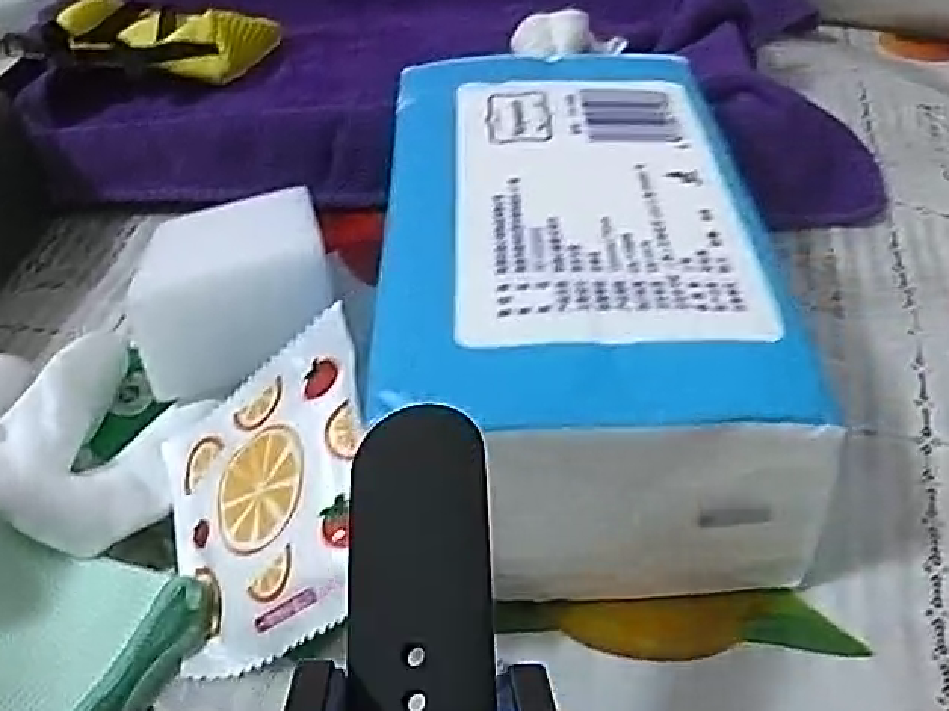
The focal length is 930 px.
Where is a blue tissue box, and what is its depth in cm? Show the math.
Location: (581, 267)
Edge pixels: (375, 331), (803, 323)
Apparent size = sqrt((803 - 375)^2 + (331 - 323)^2) = 428 px
Physical size: about 8.5 cm
Distance from the camera = focal length * physical size / apparent size = 930 * 8.5 / 428 = 18.5 cm
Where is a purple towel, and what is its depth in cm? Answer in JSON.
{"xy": [363, 15], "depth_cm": 44.8}
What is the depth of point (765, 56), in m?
0.390
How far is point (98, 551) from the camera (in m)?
0.208
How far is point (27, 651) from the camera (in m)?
0.187
